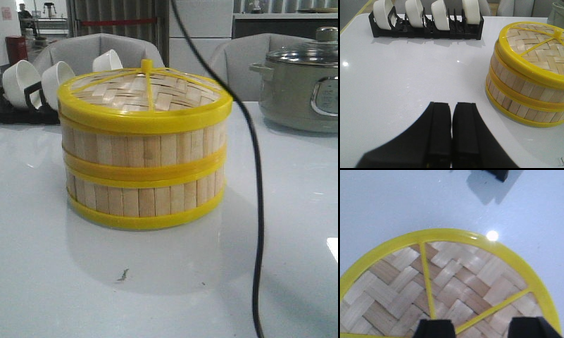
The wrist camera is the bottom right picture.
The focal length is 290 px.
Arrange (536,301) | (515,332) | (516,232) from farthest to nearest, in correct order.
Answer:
(516,232) > (536,301) > (515,332)

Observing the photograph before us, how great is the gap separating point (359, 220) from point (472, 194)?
0.579ft

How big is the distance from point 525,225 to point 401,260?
9.63 inches

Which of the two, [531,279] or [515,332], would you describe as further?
[531,279]

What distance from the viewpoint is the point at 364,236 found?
0.447m

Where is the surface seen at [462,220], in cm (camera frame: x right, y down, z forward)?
(1.7, -5.2, 45.1)

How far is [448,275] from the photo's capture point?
25.2 cm

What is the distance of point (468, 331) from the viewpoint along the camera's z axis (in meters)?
0.234

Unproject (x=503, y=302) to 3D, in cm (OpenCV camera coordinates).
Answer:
(4.4, 4.1, 24.4)

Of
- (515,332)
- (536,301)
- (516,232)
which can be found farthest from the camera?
(516,232)

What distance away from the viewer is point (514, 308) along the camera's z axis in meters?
0.242

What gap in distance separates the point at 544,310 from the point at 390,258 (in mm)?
142

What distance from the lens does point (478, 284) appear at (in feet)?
0.817

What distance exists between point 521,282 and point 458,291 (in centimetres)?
5.7

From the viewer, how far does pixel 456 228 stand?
44.5cm

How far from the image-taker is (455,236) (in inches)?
10.52

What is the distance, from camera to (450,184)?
0.475 m

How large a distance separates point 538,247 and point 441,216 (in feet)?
0.512

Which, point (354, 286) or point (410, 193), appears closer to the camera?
point (354, 286)

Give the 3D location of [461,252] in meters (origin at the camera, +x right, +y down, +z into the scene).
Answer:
(0.008, -0.002, 0.262)

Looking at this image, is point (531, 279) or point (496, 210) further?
point (496, 210)

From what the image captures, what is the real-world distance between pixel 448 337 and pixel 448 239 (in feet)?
0.568

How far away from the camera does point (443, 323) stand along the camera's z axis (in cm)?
10.9
